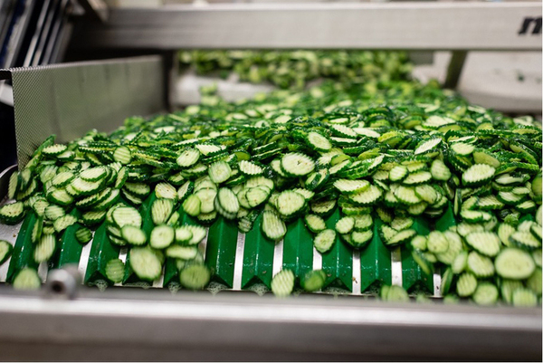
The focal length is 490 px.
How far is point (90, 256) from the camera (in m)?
0.554
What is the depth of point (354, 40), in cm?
101.4
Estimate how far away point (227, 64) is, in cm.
128.8
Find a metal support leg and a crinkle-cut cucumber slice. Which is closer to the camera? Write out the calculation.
Metal support leg: pixel (455, 69), depth ≈ 118.7 cm
Crinkle-cut cucumber slice: pixel (514, 264), depth ≈ 49.6 cm
Compare the depths: 49.6 < 118.7
Closer: crinkle-cut cucumber slice
